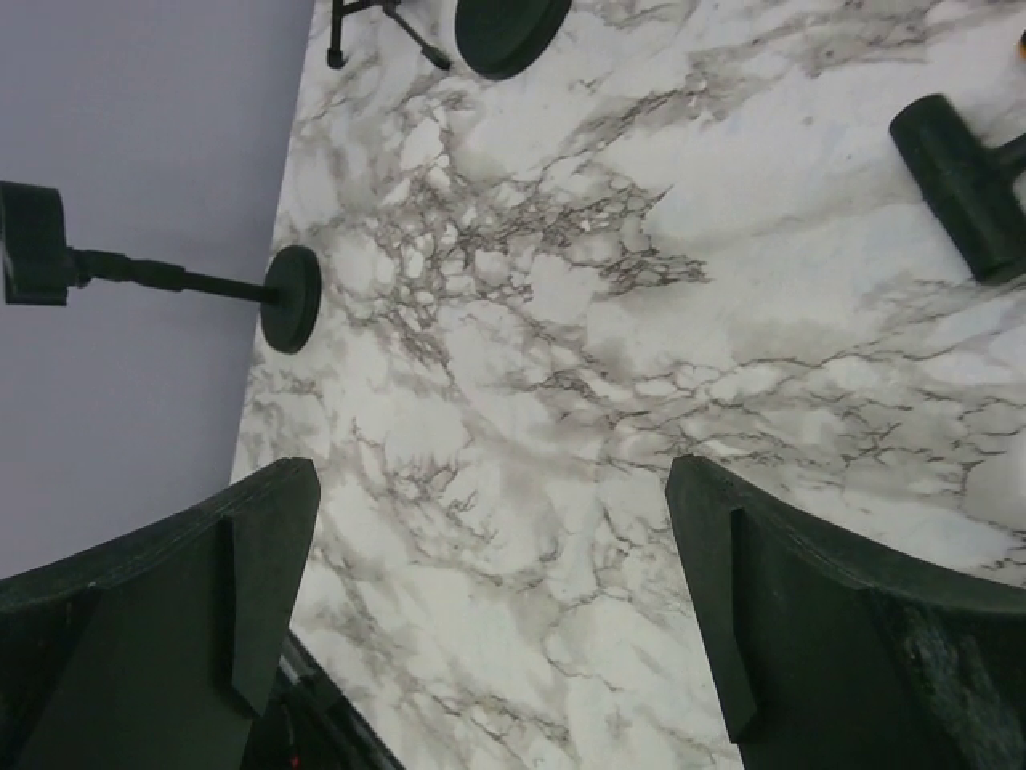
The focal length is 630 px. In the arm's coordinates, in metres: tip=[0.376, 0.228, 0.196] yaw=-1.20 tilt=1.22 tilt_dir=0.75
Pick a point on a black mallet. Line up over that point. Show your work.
Black mallet: pixel (964, 177)
Where the gripper would land: (799, 484)
Gap right in the picture ~ 0.078 m
Gap up in the picture ~ 0.103 m
Picture right, in the arm's axes = (cos(yaw), sin(yaw)) = (cos(-1.20), sin(-1.20)) = (0.362, -0.932)
Picture up, in the arm's axes = (-sin(yaw), cos(yaw)) = (0.932, 0.362)
Move = gap right * picture right + gap up * picture up = 0.078 * (0.362, -0.932) + 0.103 * (0.932, 0.362) = (0.124, -0.035) m
Target = tip + move = (0.376, 0.228) + (0.124, -0.035) = (0.500, 0.193) m
Distance to move = sqrt(0.124**2 + (-0.035)**2) = 0.129 m
Lined up already (within 0.02 m)? 0.129 >= 0.02, so no
